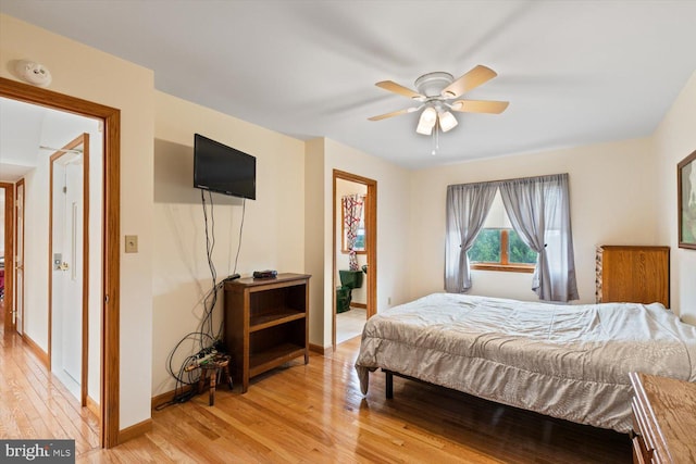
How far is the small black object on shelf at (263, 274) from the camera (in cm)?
307.8
